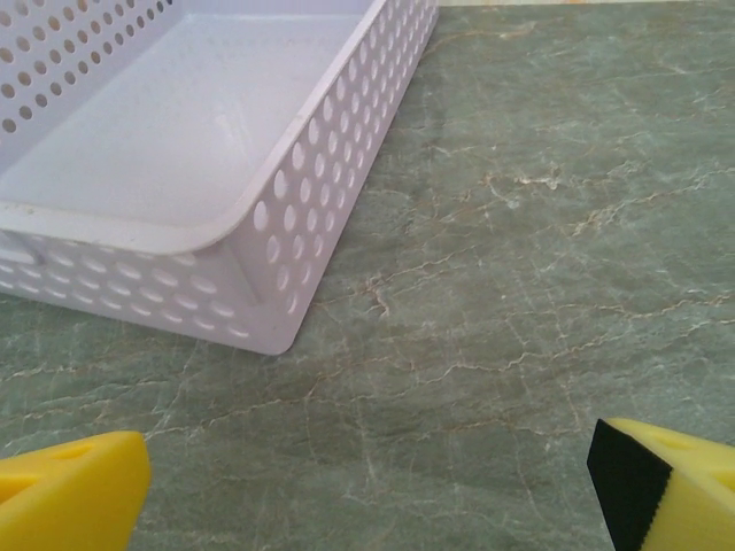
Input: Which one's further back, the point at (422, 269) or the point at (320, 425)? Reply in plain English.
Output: Farther: the point at (422, 269)
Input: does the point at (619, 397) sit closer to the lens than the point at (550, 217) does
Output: yes
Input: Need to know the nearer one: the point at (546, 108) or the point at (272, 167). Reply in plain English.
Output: The point at (272, 167) is closest.
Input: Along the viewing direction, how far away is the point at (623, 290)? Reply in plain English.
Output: Close to 18.5 cm.
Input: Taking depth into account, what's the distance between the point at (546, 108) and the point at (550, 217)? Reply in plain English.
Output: It comes to 9.3 cm.
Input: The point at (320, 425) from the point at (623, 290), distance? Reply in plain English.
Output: That's roughly 13.4 cm.
